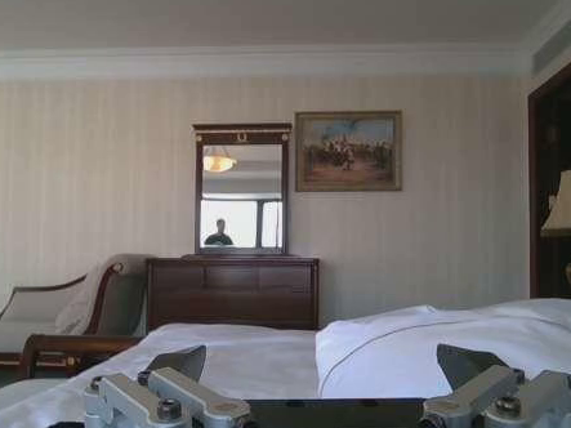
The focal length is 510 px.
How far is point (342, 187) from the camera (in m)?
3.805
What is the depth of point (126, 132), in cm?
390.9
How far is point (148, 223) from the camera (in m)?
3.872
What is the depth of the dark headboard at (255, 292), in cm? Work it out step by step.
Physical size ≈ 112.8 cm
Edge pixels: (147, 293), (317, 292)
Size in the image = √((317 − 147)² + (293 − 292)²) = 170 px
Distance from the camera = focal length × physical size ÷ size in the image = 510 × 112.8 ÷ 170 = 338.4 cm
